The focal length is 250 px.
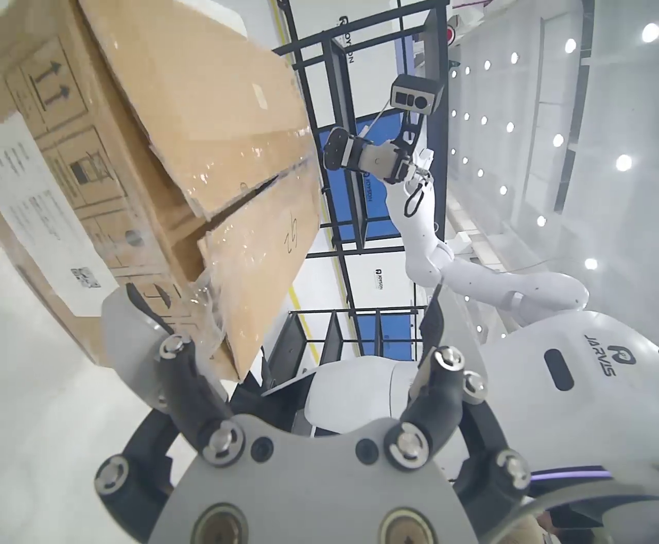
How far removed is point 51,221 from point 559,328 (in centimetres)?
61.5

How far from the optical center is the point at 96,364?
0.741ft

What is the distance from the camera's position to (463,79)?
4332 millimetres

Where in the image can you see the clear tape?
(205,303)

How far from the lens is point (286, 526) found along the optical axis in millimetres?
44

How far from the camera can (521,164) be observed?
399.5 cm

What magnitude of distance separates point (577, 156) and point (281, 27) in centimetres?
419.3

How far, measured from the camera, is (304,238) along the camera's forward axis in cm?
33.0

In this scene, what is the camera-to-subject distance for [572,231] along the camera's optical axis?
330.0 centimetres

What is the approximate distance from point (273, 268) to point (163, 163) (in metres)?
0.13

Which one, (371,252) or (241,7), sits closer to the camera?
(371,252)

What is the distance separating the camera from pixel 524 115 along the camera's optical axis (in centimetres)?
381.5

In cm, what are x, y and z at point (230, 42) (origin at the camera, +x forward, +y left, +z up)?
(18.0, 6.6, 18.1)

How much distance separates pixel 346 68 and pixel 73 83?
1222mm

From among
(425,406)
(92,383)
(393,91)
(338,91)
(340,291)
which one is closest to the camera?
(425,406)

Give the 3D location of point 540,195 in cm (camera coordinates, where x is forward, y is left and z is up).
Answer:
(379.2, -365.8, 131.1)

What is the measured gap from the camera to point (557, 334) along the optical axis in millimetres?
367

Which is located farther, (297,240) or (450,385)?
(297,240)
